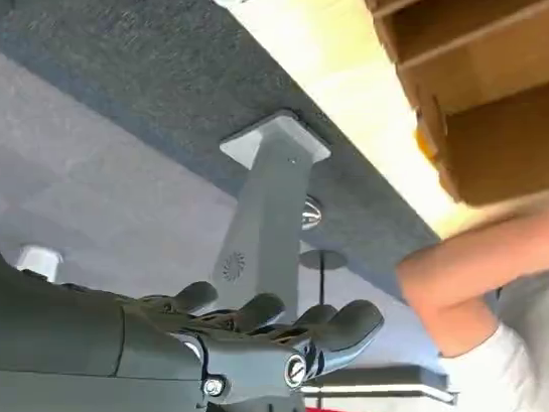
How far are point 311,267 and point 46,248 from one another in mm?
1724

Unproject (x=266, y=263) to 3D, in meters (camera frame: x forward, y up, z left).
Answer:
(1.318, -0.174, 0.026)

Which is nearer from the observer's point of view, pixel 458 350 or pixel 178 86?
pixel 458 350

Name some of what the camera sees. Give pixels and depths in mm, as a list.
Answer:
- box [529,89]: 245 mm

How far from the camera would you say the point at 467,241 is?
52.2 cm

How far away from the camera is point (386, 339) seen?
13.517ft

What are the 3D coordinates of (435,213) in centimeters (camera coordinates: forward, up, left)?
(51.0, -0.8, -18.4)

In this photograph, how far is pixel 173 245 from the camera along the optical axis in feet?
8.437

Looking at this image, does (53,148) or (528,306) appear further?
(53,148)

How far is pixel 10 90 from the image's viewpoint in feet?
4.898

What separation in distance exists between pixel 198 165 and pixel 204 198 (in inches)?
11.10

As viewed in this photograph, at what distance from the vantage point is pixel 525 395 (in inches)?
25.17

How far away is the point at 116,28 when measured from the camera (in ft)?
4.070

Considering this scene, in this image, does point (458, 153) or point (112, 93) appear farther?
point (112, 93)

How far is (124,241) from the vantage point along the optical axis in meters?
2.566

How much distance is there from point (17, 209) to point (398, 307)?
2.622 meters

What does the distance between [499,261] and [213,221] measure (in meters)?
1.851

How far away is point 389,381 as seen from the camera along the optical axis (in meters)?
4.954
